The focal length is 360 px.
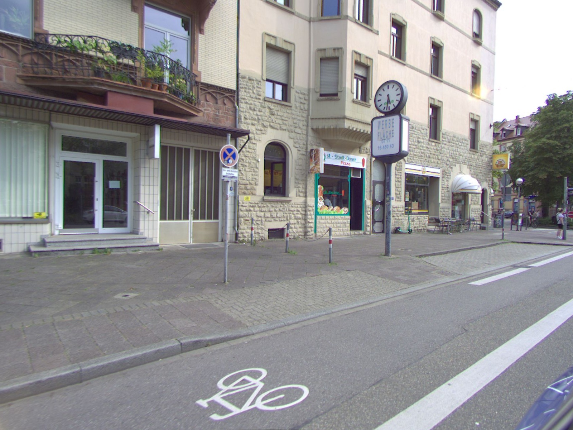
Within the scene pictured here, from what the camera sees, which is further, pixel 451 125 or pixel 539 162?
pixel 539 162

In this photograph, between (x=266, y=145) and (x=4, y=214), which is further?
(x=266, y=145)

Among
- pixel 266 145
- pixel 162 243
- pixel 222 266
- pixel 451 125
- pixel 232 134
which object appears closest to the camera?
pixel 222 266

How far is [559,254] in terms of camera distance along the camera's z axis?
1374cm

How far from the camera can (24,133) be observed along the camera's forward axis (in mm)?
8500

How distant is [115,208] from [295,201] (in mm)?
6825

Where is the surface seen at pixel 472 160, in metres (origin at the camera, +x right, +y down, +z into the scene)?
(11.93, -3.38, 23.33)

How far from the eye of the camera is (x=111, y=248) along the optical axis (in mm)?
8943

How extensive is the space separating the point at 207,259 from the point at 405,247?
23.3 feet

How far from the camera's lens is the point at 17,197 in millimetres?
8459

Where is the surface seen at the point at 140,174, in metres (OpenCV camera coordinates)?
(-4.27, -1.14, 10.21)

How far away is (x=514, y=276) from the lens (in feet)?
29.2

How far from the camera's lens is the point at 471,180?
71.3 feet

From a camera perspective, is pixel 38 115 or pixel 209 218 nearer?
pixel 38 115

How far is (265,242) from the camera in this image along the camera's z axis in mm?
12241

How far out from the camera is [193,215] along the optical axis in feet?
38.1

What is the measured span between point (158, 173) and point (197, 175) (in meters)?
1.34

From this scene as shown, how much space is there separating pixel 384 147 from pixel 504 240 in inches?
375

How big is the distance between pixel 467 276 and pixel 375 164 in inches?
367

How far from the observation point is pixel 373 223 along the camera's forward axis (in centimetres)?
1717

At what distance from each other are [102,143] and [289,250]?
6.91 metres

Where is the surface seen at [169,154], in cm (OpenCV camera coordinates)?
(-368, -184, 1103)

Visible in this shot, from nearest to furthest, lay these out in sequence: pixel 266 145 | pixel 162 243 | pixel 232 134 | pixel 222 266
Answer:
pixel 222 266
pixel 162 243
pixel 232 134
pixel 266 145
